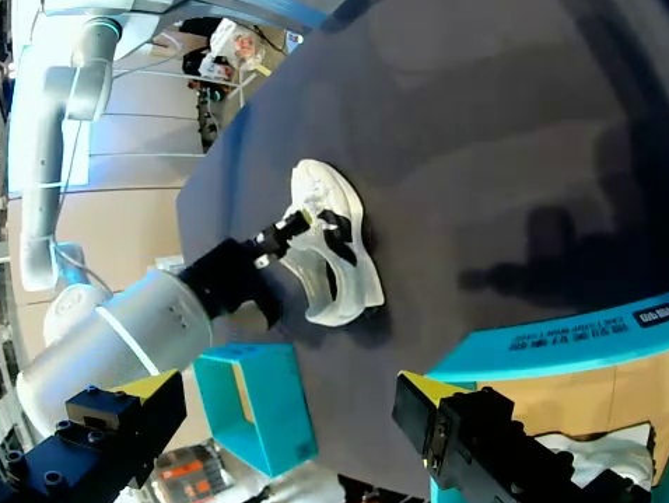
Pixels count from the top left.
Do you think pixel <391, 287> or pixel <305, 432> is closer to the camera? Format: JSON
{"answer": "pixel <391, 287>"}
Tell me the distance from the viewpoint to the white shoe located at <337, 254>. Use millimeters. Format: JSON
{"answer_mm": 433}
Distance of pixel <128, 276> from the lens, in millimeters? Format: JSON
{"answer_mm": 1851}
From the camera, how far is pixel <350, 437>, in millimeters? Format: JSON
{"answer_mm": 535}
